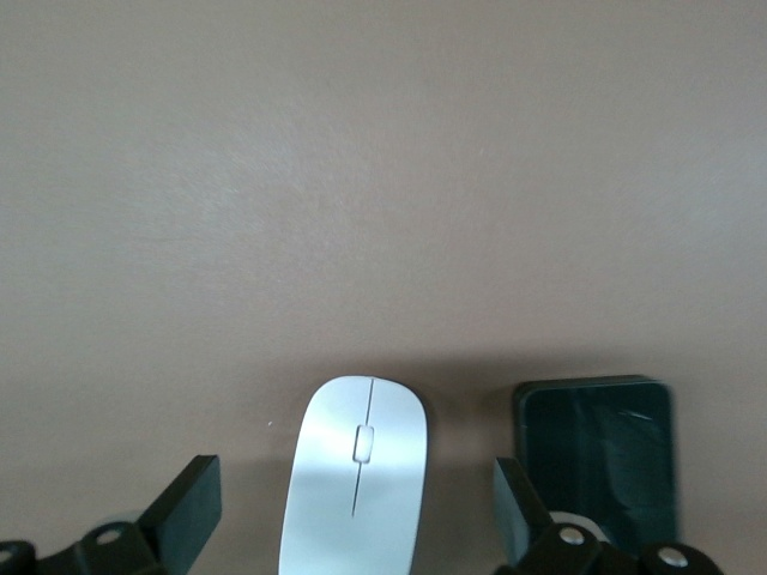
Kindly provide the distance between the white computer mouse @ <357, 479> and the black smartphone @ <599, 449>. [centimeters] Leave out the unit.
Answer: 10.9
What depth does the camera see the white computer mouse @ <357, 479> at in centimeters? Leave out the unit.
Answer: 19.6
